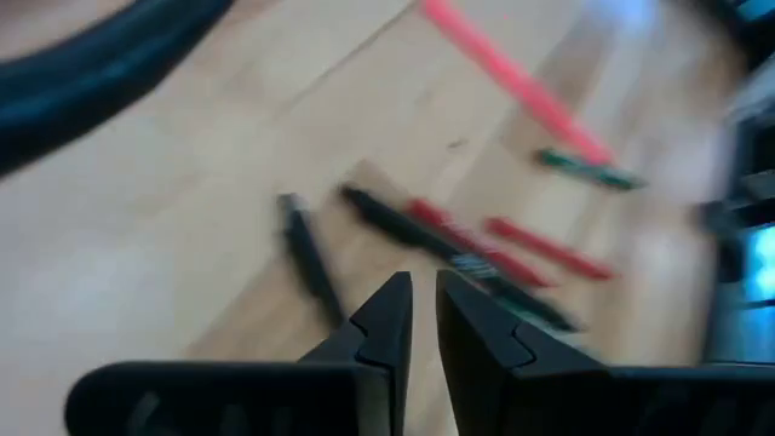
Would swinging the camera left bring the green marker at (603, 175) closer to the middle of the image?
Answer:
no
With sorted(objs, key=lambda o: o.x), would the pink marker at (510, 74) appear after or before a detection at the image's centre column?
Answer:
after
If the robot shifts sideways to the camera's left, does it go toward or away from the pink marker at (510, 74)?
Answer:
away from
Turning the picture 90 degrees anticlockwise into portrait, which half would hold the green marker at (603, 175), the top or bottom?
Answer:
top
